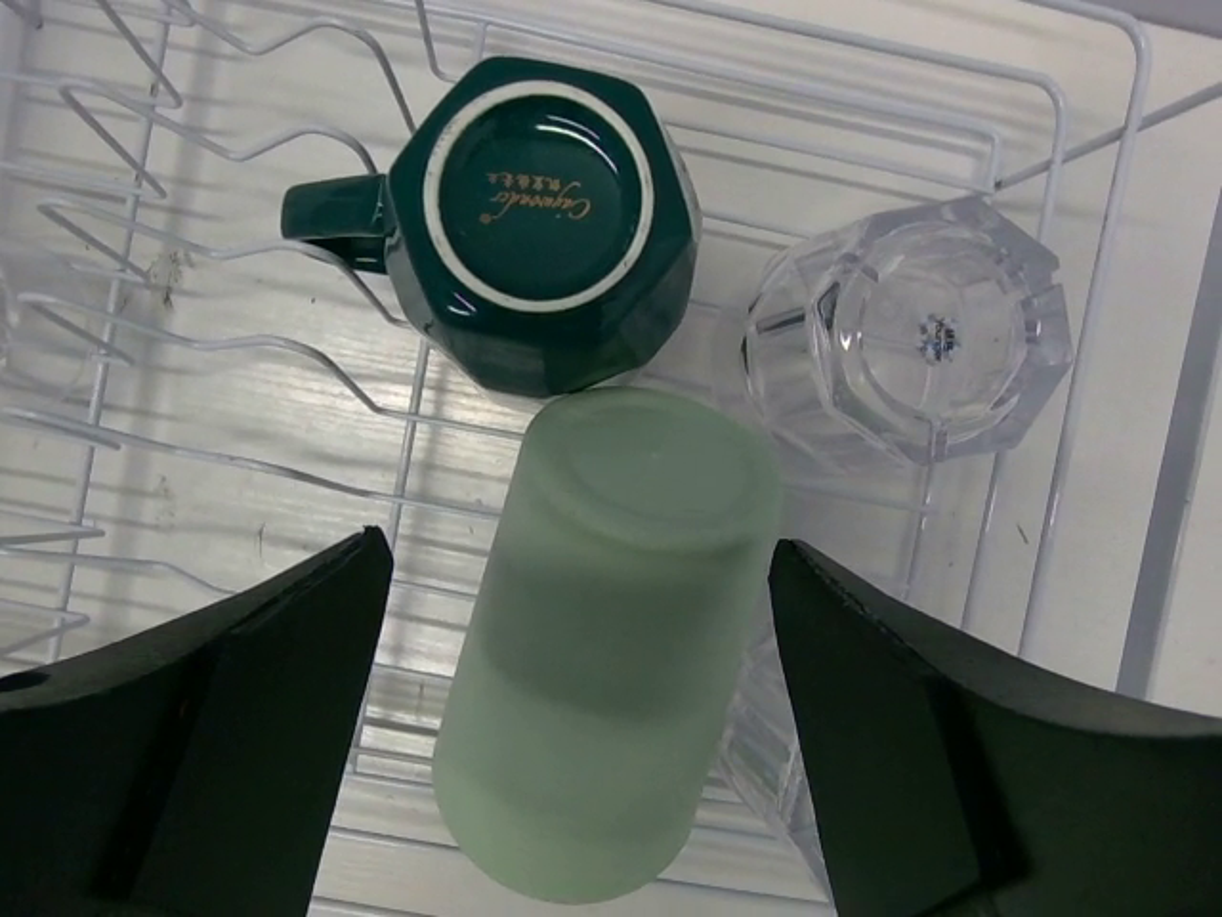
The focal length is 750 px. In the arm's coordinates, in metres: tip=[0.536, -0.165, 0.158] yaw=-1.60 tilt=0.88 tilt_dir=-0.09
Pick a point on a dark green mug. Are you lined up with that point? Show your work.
Dark green mug: at (531, 224)
Where the gripper would land if lowered straight down: (576, 545)
Gap right in the picture ≈ -0.010 m
Gap up in the picture ≈ 0.066 m
Picture right, in the arm's axes = (cos(yaw), sin(yaw)) = (cos(-1.60), sin(-1.60)) = (-0.029, -1.000)
Picture up, in the arm's axes = (-sin(yaw), cos(yaw)) = (1.000, -0.029)
Move = gap right × picture right + gap up × picture up = -0.010 × (-0.029, -1.000) + 0.066 × (1.000, -0.029) = (0.066, 0.008) m
New position = tip + move = (0.536, -0.165) + (0.066, 0.008) = (0.602, -0.157) m
Distance to move = √(0.066² + 0.008²) = 0.066 m
Lined up (within 0.02 m)? 0.066 ≥ 0.02, so no
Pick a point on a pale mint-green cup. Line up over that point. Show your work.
Pale mint-green cup: at (634, 543)
Where the gripper would land if lowered straight down: (576, 545)
Gap right in the picture ≈ 0.012 m
Gap up in the picture ≈ 0.000 m
Picture right, in the arm's axes = (cos(yaw), sin(yaw)) = (cos(-1.60), sin(-1.60)) = (-0.029, -1.000)
Picture up, in the arm's axes = (-sin(yaw), cos(yaw)) = (1.000, -0.029)
Move = gap right × picture right + gap up × picture up = 0.012 × (-0.029, -1.000) + 0.000 × (1.000, -0.029) = (0.000, -0.012) m
New position = tip + move = (0.536, -0.165) + (0.000, -0.012) = (0.536, -0.177) m
Distance to move = √(0.000² + (-0.012)²) = 0.012 m
Lined up before moving (within 0.02 m)? 0.012 < 0.02, so yes
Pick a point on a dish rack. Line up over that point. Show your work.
Dish rack: at (231, 402)
Where the gripper would land if lowered straight down: (576, 545)
Gap right in the picture ≈ -0.128 m
Gap up in the picture ≈ 0.039 m
Picture right, in the arm's axes = (cos(yaw), sin(yaw)) = (cos(-1.60), sin(-1.60)) = (-0.029, -1.000)
Picture up, in the arm's axes = (-sin(yaw), cos(yaw)) = (1.000, -0.029)
Move = gap right × picture right + gap up × picture up = -0.128 × (-0.029, -1.000) + 0.039 × (1.000, -0.029) = (0.043, 0.127) m
New position = tip + move = (0.536, -0.165) + (0.043, 0.127) = (0.579, -0.038) m
Distance to move = √(0.043² + 0.127²) = 0.134 m
Lined up before moving (within 0.02 m)? 0.134 ≥ 0.02, so no
